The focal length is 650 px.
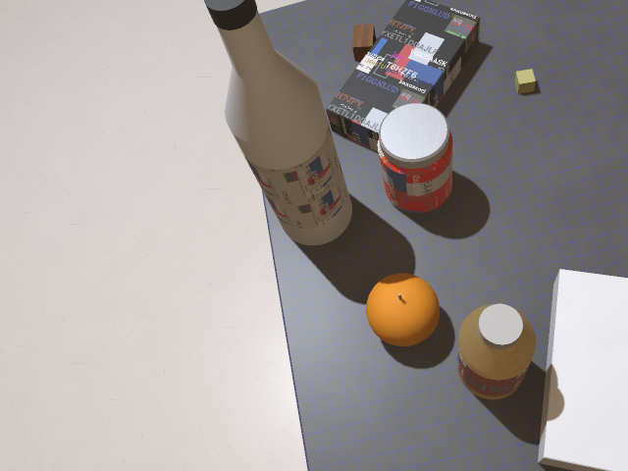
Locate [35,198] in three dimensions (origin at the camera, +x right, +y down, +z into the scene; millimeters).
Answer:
(-683, -90, 1587)

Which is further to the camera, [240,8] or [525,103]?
[525,103]

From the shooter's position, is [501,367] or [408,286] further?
[408,286]

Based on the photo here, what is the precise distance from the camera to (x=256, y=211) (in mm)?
1454

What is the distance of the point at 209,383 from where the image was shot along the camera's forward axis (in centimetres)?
130.4

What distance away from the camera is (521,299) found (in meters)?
0.590

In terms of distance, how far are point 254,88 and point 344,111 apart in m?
0.223

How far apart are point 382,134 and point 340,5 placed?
28.3 cm

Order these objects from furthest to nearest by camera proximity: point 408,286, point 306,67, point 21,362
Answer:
point 21,362
point 306,67
point 408,286

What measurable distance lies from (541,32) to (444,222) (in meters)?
0.253

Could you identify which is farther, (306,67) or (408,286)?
(306,67)

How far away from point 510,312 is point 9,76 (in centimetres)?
172.3

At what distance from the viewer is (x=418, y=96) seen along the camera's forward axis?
656 millimetres

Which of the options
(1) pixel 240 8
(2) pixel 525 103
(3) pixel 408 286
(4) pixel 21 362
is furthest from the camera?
(4) pixel 21 362

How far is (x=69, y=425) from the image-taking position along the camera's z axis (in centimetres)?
132.2

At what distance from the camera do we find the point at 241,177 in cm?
150.0

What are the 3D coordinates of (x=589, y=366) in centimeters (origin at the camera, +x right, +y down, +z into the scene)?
(22.0, 10.5, 51.7)

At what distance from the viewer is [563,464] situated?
19.89 inches

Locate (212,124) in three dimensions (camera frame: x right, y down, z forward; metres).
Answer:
(-0.248, -0.272, 1.582)

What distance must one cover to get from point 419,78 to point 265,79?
0.262 meters

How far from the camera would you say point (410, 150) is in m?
0.561

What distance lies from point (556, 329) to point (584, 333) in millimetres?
21

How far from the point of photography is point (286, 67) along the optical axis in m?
0.464
